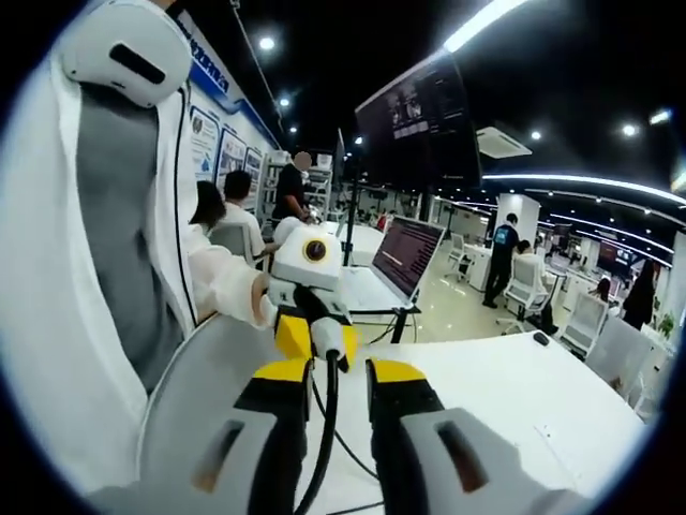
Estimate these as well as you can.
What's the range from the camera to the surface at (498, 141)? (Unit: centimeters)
242.1

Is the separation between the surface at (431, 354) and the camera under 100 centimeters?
Yep

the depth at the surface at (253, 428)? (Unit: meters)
0.051

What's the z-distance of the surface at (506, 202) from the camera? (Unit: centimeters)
484.6

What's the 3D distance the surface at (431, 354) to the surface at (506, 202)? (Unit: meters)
6.219

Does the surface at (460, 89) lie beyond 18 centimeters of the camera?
Yep

